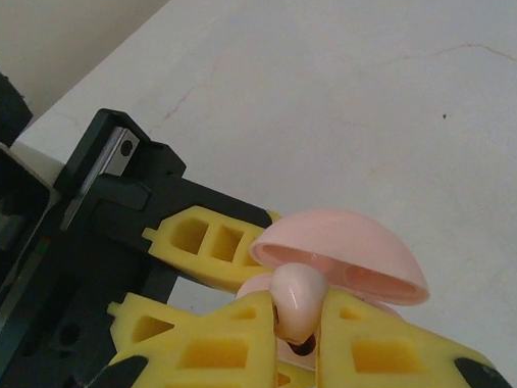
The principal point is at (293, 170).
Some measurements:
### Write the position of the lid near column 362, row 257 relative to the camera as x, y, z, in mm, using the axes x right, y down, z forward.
(17, 21, 98)

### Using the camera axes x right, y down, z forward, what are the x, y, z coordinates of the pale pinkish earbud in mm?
(1, 24, 83)

